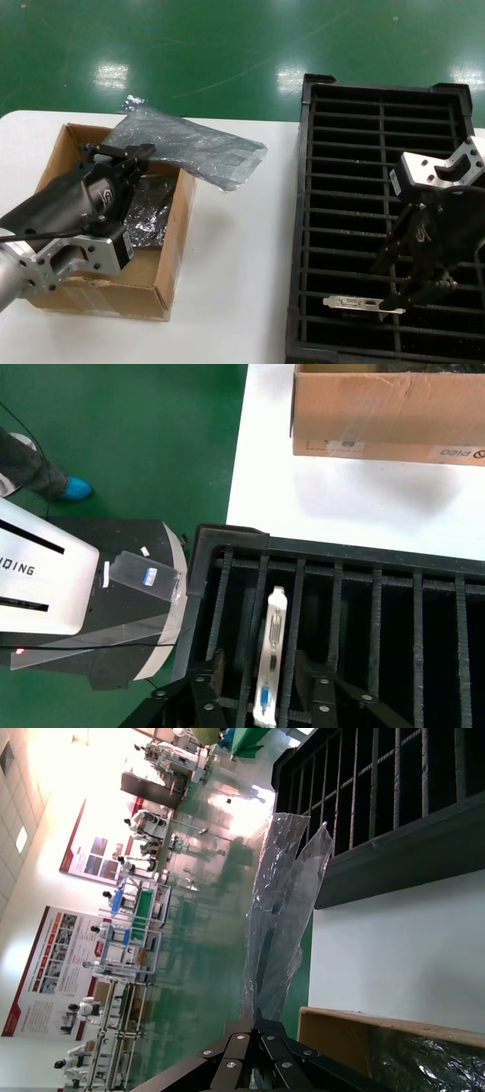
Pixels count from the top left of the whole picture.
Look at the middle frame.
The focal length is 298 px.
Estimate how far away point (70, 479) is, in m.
1.296
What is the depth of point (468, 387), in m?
0.334
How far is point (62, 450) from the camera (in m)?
1.453
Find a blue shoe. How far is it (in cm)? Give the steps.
Location: (72, 488)
Edge pixels: (74, 500), (82, 479)
Size in the image = sqrt((82 - 74)^2 + (500 - 479)^2) = 22 px
Real size: about 9.8 cm
Distance from the camera = focal length * real size / size in the image = 298 * 9.8 / 22 = 132.7 cm
